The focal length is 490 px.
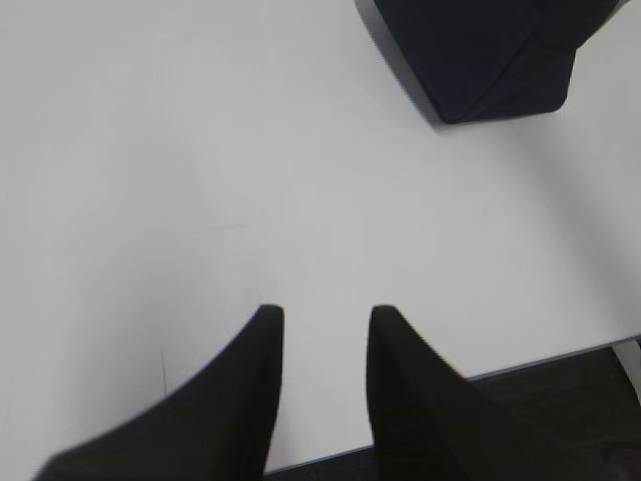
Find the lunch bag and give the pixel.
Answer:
[481,55]

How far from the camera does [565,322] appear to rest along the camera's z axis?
0.377 meters

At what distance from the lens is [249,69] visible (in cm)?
52.0

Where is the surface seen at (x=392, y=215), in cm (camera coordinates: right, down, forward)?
(6.2, -0.7, 42.7)

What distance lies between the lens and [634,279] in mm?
394

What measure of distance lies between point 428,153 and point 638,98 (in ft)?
0.733

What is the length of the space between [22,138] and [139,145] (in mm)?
112

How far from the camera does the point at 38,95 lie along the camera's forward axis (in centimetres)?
50.1

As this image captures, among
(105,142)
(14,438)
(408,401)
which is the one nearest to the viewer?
(408,401)

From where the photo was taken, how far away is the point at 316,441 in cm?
33.6

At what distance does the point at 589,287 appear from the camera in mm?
391

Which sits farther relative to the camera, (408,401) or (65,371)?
(65,371)

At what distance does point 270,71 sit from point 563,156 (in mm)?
299

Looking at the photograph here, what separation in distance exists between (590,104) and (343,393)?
0.371 meters

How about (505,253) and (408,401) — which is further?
(505,253)

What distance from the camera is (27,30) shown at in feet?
1.804

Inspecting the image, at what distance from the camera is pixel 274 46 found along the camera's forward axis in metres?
0.537

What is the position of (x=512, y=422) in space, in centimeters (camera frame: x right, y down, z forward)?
(2.8, 2.9, 7.2)
